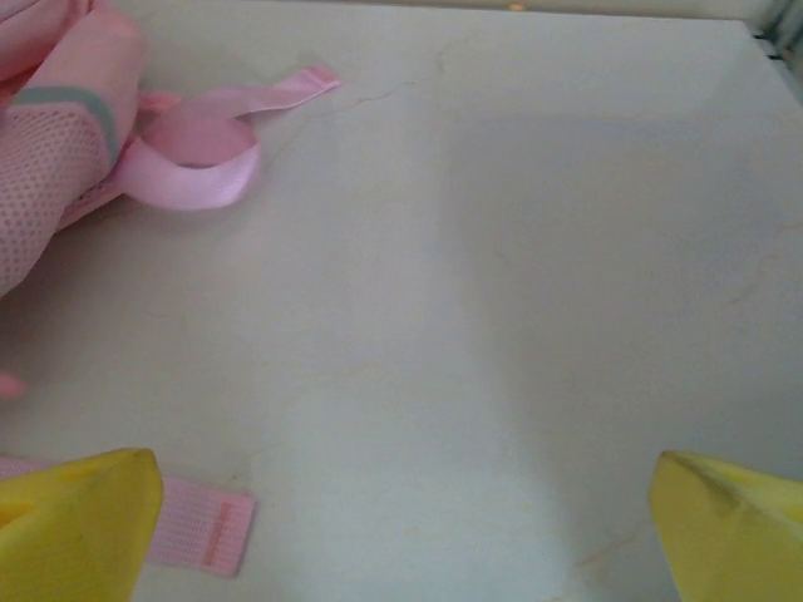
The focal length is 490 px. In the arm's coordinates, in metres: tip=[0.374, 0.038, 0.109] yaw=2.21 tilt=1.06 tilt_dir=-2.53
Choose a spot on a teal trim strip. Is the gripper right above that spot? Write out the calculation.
Teal trim strip: pixel (38, 94)
Where the gripper would land: (390, 548)
Offset right in the image ≈ -0.145 m
Offset up in the image ≈ 0.152 m
Image right, in the arm's axes = (cos(yaw), sin(yaw)) = (cos(2.21), sin(2.21)) = (-0.597, 0.803)
Image up, in the arm's axes = (-sin(yaw), cos(yaw)) = (-0.803, -0.597)
Move = offset right × image right + offset up × image up = -0.145 × (-0.597, 0.803) + 0.152 × (-0.803, -0.597) = (-0.035, -0.207) m
Target = tip + move = (0.374, 0.038) + (-0.035, -0.207) = (0.339, -0.169) m
Length of the move = √((-0.035)² + (-0.207)²) = 0.210 m
Lined up (within 0.02 m)? 0.210 ≥ 0.02, so no
